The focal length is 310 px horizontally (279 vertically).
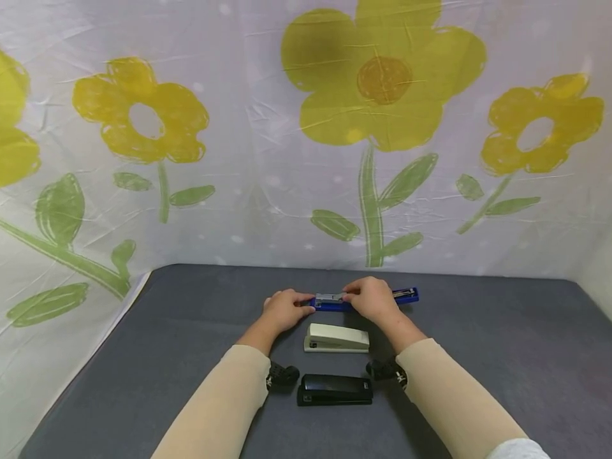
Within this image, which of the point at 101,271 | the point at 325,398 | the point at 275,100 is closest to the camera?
the point at 275,100

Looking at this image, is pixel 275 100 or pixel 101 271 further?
pixel 101 271

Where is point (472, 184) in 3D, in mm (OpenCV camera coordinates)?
(307, -92, 552)

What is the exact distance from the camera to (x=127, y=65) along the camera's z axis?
1.428 ft

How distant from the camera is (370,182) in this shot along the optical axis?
1.797 ft

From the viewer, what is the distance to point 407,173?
54.0 cm

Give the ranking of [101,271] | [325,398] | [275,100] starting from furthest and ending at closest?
[101,271], [325,398], [275,100]

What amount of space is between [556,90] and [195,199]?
626mm

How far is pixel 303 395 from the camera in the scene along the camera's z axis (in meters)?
0.50

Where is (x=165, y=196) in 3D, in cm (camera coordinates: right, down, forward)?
(-26.9, -7.0, 60.1)

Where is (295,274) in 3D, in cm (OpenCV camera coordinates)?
(-2.5, 12.0, 73.7)

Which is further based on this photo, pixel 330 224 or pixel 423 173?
pixel 330 224

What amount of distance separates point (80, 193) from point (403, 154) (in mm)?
514

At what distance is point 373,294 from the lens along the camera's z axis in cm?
53.9

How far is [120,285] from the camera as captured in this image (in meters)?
0.64

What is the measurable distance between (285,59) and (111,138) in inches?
11.92

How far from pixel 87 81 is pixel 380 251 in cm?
60.3

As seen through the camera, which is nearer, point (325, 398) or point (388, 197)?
point (325, 398)

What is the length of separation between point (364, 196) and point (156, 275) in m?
0.52

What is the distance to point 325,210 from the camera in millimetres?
605

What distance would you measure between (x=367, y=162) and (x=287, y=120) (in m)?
0.15

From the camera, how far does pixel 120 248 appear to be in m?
0.62

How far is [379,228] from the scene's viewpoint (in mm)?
639
